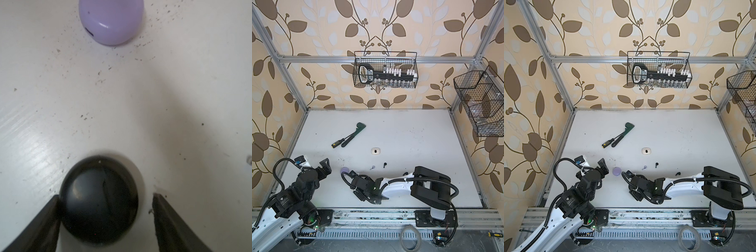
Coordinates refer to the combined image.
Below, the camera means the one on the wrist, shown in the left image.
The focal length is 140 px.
fingertips to the glossy black domed charging case at <97, 217>	1.2 cm
